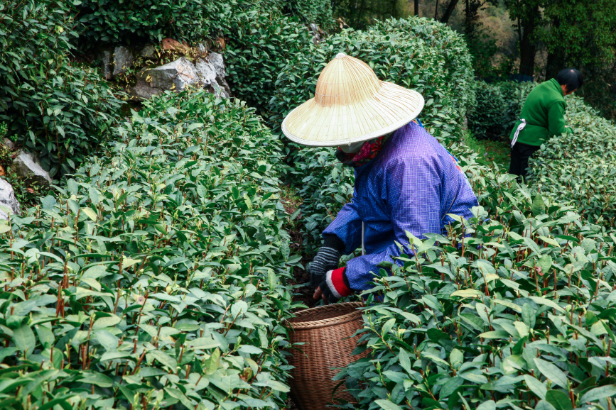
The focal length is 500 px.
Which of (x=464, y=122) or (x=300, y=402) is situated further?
(x=464, y=122)

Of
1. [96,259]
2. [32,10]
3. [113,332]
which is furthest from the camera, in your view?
[32,10]

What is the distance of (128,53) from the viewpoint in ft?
19.4

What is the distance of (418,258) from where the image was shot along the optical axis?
1.93m

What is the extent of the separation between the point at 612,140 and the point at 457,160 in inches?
145

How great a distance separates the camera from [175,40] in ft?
19.9

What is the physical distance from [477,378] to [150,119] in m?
2.90

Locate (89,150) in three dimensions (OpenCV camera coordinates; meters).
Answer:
(-1.96, -0.50, 4.52)

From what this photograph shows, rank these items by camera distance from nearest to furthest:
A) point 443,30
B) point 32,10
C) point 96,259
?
point 96,259 < point 32,10 < point 443,30

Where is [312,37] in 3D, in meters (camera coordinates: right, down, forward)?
(0.06, -2.52, 7.48)

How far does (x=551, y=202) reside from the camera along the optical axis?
2.65 meters

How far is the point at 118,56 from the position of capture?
587cm

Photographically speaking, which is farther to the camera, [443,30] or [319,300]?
[443,30]

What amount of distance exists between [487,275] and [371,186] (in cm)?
93

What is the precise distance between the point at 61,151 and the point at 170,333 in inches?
138

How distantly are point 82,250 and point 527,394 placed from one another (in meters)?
1.53

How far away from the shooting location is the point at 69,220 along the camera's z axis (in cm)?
199

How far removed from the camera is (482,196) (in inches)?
110

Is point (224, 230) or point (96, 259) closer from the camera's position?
point (96, 259)

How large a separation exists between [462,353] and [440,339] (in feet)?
0.42

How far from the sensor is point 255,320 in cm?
165

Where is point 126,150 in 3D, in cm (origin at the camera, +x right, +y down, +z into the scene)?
(-104, -32, 287)

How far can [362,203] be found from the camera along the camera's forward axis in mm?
2560
